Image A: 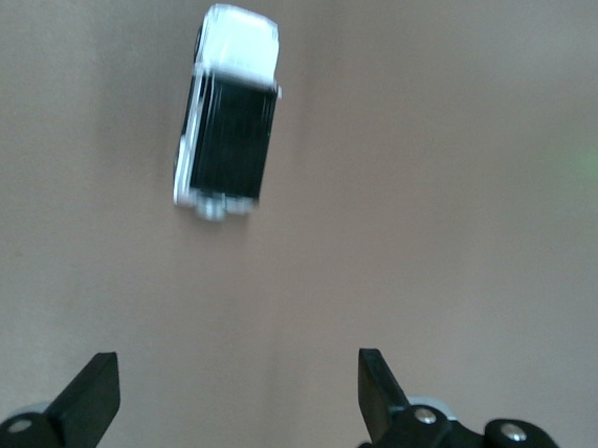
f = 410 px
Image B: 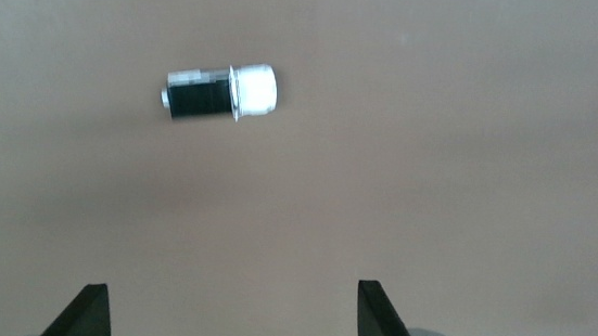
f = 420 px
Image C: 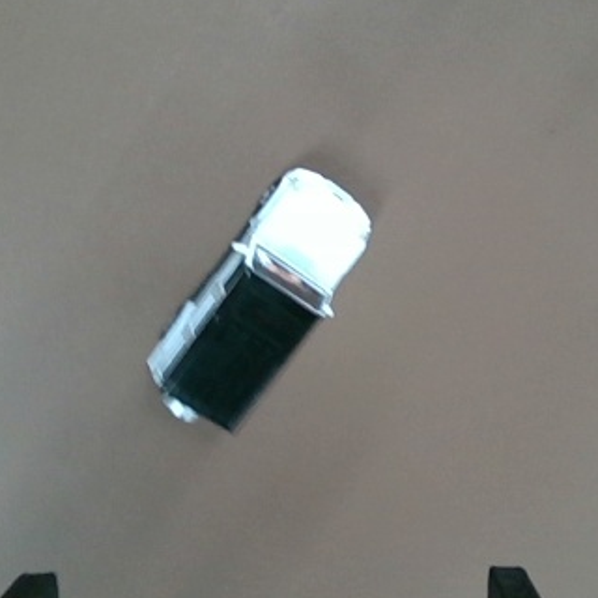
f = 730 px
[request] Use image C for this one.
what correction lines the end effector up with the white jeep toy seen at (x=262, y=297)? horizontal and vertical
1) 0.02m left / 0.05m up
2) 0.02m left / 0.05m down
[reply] 1)
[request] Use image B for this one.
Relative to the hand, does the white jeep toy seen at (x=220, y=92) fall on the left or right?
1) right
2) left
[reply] 2)
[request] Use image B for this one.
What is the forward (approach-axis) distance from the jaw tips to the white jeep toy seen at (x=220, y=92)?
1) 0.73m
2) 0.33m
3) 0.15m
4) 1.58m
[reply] 2)
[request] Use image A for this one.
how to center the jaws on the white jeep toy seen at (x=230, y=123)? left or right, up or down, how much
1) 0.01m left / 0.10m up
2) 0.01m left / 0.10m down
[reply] 1)
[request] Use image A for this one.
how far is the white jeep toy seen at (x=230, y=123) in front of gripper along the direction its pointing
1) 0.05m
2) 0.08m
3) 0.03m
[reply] 2)
